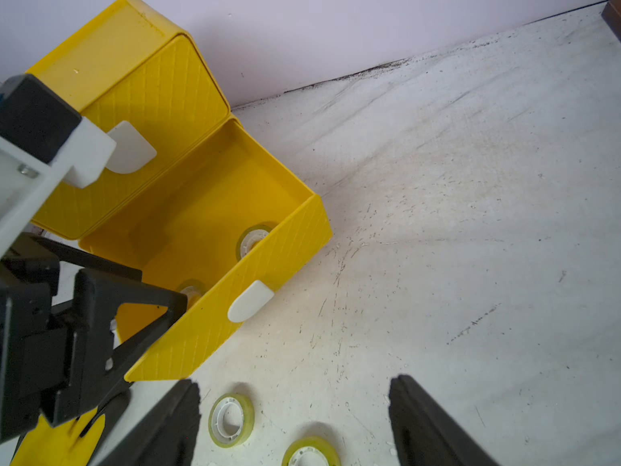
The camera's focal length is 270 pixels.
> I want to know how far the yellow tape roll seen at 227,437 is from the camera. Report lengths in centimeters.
~26.2 cm
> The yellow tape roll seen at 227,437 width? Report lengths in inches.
~1.8 in
